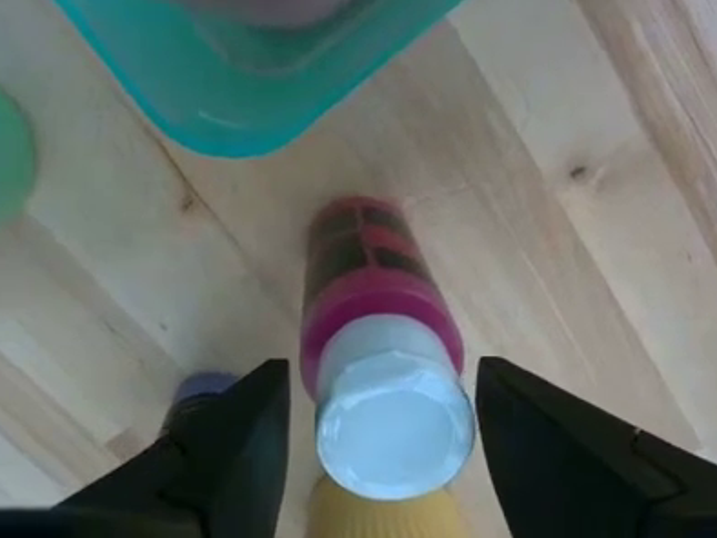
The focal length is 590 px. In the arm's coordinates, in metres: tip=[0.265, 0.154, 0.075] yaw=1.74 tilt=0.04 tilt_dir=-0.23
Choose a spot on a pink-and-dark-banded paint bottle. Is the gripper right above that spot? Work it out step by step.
Pink-and-dark-banded paint bottle: at (381, 318)
Spot straight below the gripper: (398, 386)
Error right in the picture ≈ -0.003 m
Error up in the picture ≈ 0.011 m
Picture right, in the arm's axes = (cos(yaw), sin(yaw)) = (cos(1.74), sin(1.74)) = (-0.168, 0.986)
Picture up, in the arm's axes = (-sin(yaw), cos(yaw)) = (-0.986, -0.168)
Move = error right * picture right + error up * picture up = -0.003 * (-0.168, 0.986) + 0.011 * (-0.986, -0.168) = (-0.010, -0.005) m
Target = tip + move = (0.265, 0.154) + (-0.010, -0.005) = (0.255, 0.149) m
Distance to move = sqrt((-0.010)^2 + (-0.005)^2) = 0.011 m
Lined up (within 0.02 m)? 0.011 < 0.02, so yes
